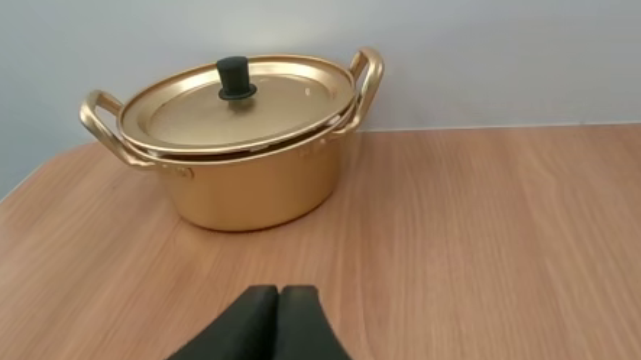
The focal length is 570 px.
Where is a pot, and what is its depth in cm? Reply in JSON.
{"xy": [253, 188], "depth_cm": 36.2}
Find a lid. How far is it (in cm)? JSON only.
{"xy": [194, 106], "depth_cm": 40.3}
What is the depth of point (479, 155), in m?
0.45
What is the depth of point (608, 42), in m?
0.44
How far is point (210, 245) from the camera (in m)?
0.38
